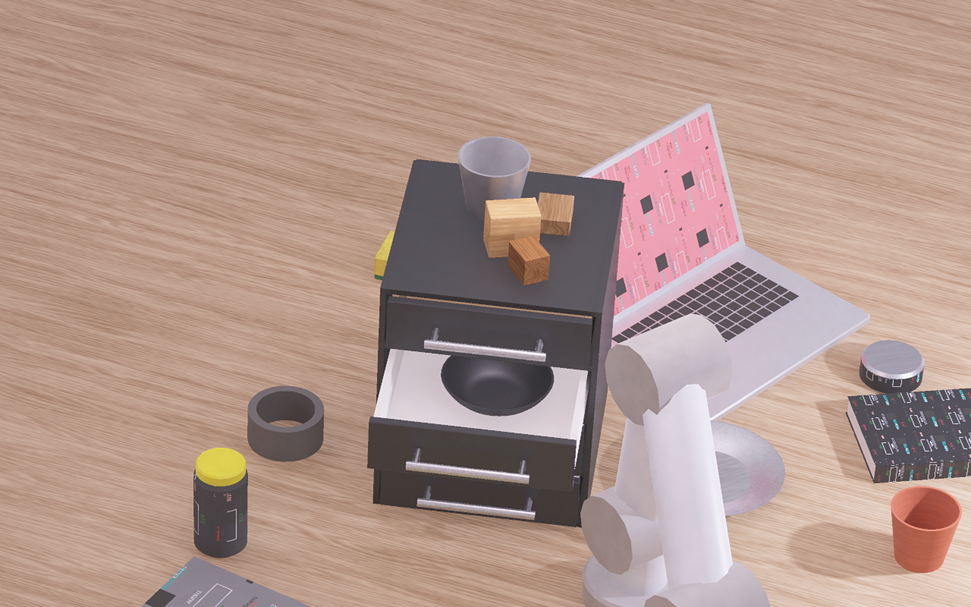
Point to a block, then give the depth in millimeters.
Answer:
[529, 260], 4358 millimeters

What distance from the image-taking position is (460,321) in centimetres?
435.8

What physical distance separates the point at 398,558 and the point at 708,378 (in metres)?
0.525

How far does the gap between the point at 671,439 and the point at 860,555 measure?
0.487 meters

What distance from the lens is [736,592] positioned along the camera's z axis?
13.351 feet

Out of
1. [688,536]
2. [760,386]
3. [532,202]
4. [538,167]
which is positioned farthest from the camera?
[538,167]

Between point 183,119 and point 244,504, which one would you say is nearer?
point 244,504

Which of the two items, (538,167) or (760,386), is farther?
(538,167)

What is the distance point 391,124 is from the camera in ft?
17.276

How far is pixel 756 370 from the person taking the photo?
480.0 centimetres

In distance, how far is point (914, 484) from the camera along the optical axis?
463.7 centimetres

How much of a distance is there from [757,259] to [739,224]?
0.190ft

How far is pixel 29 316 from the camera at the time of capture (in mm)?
4846

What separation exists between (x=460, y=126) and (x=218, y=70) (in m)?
0.383

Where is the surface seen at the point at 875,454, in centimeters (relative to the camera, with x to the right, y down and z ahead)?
(50.2, 19.5, 463.8)

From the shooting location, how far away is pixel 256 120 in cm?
525.9

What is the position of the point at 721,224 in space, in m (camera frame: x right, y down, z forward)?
(0.328, -0.110, 5.001)

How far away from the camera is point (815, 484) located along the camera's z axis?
462.8 centimetres
